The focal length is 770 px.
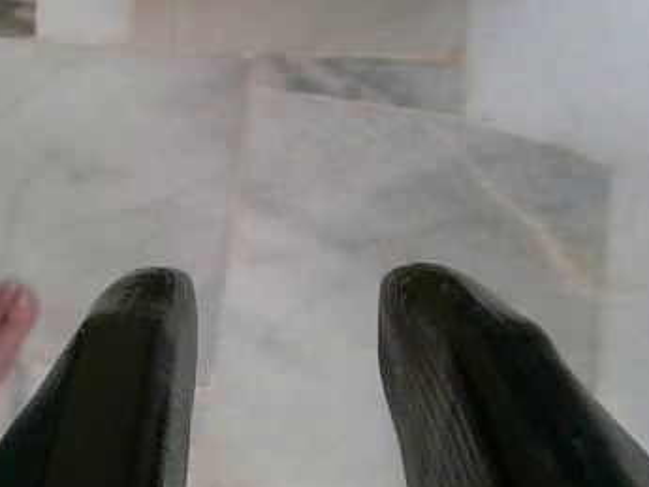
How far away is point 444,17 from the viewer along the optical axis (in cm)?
71.5

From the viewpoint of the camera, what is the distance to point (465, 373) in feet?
0.239

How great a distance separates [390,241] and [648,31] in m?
0.287

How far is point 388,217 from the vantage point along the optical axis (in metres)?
0.686

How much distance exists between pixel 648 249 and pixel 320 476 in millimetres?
331

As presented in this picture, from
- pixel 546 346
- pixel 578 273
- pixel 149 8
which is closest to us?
pixel 546 346

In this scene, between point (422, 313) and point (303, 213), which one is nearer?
point (422, 313)

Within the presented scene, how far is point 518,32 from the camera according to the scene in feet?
2.302

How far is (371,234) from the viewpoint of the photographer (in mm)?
685

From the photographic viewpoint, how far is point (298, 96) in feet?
2.356

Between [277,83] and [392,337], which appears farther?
[277,83]

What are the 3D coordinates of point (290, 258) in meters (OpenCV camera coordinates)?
(-0.032, 0.014, 0.691)

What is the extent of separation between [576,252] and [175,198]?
0.358 metres

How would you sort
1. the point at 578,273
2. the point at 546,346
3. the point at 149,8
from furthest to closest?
the point at 149,8
the point at 578,273
the point at 546,346

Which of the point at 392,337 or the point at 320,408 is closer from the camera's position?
the point at 392,337

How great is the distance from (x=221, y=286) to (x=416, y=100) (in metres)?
0.246

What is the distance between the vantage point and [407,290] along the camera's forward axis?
0.093 m

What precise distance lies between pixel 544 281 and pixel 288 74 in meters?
0.297

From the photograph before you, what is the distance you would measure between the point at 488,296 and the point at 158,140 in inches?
26.52

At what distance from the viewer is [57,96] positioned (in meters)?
0.751

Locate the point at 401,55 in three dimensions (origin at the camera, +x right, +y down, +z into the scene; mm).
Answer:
(69, -173, 713)

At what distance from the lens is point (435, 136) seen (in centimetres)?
69.3

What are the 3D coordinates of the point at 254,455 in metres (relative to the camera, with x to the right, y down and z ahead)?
(-0.062, 0.187, 0.663)
